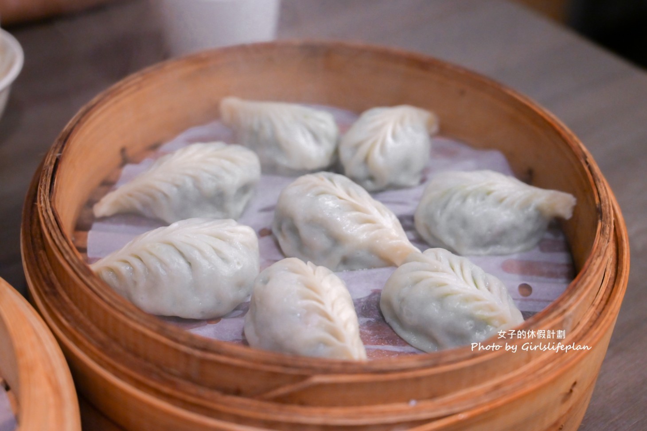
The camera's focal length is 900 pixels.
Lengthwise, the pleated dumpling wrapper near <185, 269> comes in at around 2.6 inches.
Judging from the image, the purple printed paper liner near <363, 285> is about 8.7 inches long.
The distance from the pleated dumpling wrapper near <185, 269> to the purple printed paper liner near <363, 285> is 3.2 inches.
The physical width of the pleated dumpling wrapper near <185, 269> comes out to 1.6 inches.
